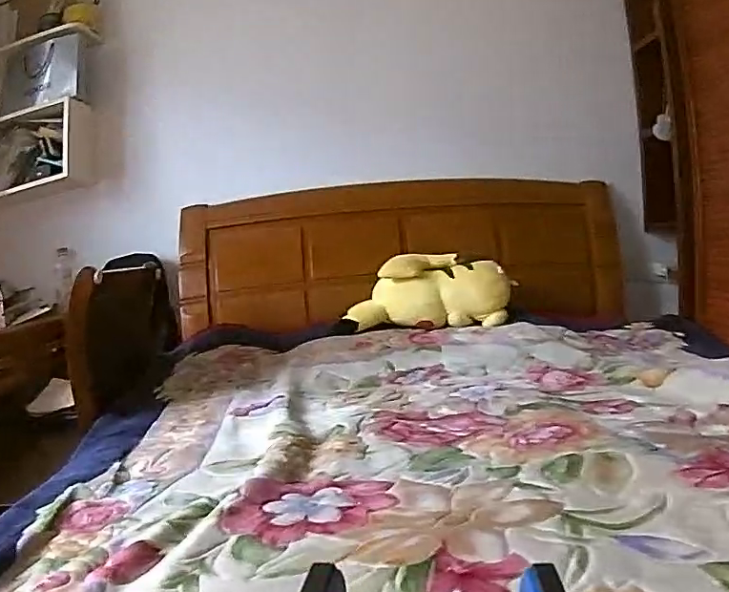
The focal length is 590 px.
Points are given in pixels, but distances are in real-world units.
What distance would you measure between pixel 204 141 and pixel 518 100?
1.06 m

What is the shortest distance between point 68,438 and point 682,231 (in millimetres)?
1759

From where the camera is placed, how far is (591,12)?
1.93m

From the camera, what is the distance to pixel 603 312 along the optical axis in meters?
1.86

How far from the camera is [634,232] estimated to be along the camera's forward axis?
1947mm

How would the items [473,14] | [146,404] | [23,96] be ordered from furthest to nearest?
1. [473,14]
2. [23,96]
3. [146,404]

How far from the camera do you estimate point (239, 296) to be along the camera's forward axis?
1.83 meters

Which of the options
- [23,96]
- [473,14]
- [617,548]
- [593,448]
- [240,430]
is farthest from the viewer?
[473,14]

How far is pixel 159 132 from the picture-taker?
188.8 centimetres

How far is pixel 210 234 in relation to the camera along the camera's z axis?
1855 millimetres

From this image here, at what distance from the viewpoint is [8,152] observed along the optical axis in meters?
1.69

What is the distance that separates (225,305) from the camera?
1.83m

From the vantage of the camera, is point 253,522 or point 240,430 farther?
point 240,430

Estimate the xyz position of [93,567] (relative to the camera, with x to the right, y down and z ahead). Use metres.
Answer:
(-0.295, 0.266, 0.528)

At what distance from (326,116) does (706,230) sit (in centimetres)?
123.7

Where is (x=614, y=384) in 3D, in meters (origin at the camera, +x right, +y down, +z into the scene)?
(0.517, 0.169, 1.134)

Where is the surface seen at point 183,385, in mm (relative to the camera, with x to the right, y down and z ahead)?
(-442, 201, 1379)

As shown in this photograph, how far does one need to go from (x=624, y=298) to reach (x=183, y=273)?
1479 mm

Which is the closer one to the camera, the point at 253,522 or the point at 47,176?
the point at 253,522

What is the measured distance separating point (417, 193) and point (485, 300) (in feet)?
1.52

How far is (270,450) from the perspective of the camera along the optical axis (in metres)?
0.86

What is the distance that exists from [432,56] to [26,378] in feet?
5.32

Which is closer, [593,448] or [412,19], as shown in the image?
[593,448]
